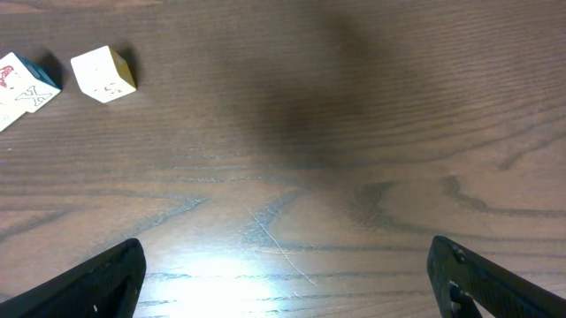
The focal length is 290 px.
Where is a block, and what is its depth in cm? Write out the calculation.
Location: (101, 70)
Endpoints: (78, 84), (127, 65)
Span in pixels = √((127 − 78)² + (84 − 65)²) = 53 px
Actual span ≈ 4.0 cm
Depth = focal length × actual span / span in pixels = 290 × 4.0 / 53 = 21.9 cm
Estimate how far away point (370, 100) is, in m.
0.254
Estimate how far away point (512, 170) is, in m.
0.250
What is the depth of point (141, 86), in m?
0.250
